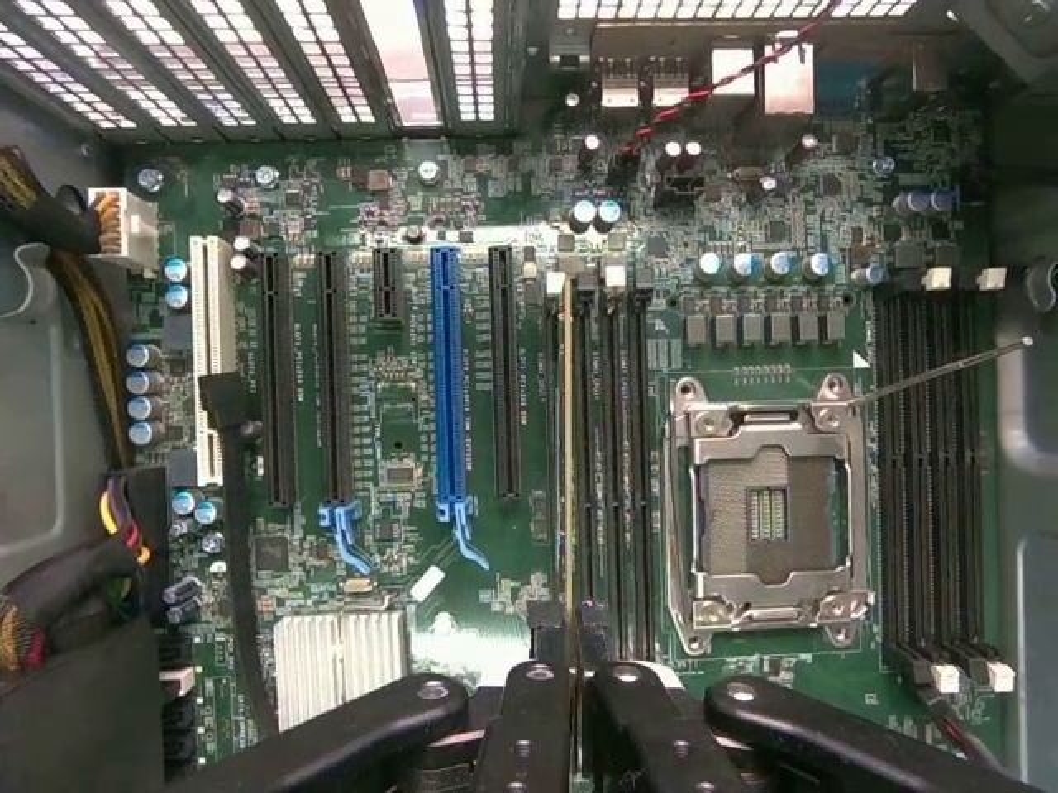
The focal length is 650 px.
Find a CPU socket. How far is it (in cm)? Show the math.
Position in the image: (766, 536)
Opposite edges: (760, 403), (770, 628)
Size in the image = √((770 - 760)² + (628 - 403)²) = 225 px
True size ≈ 8.3 cm
Distance from the camera = focal length × true size / size in the image = 650 × 8.3 / 225 = 24.0 cm
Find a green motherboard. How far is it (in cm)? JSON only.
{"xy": [351, 222], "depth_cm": 23.7}
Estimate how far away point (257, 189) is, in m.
0.235
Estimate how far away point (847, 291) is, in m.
0.244
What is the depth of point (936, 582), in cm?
24.4
